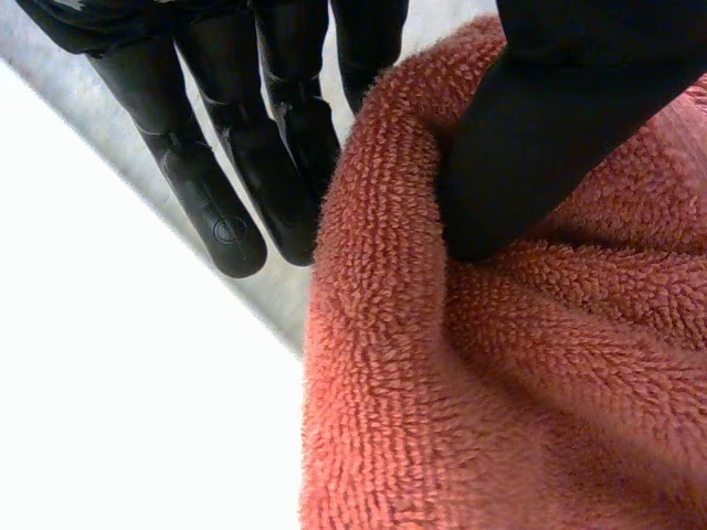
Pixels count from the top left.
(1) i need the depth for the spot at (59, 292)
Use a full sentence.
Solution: The range from the camera to the spot at (59, 292) is 56.2 cm.
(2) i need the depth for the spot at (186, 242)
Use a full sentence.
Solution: The range from the camera to the spot at (186, 242) is 63.6 cm.
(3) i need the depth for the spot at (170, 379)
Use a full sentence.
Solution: The range from the camera to the spot at (170, 379) is 55.0 cm.
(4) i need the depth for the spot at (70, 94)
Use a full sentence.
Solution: The range from the camera to the spot at (70, 94) is 66.7 cm.
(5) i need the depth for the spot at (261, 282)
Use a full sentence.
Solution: The range from the camera to the spot at (261, 282) is 62.0 cm.
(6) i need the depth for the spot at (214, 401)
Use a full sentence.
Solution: The range from the camera to the spot at (214, 401) is 54.6 cm.
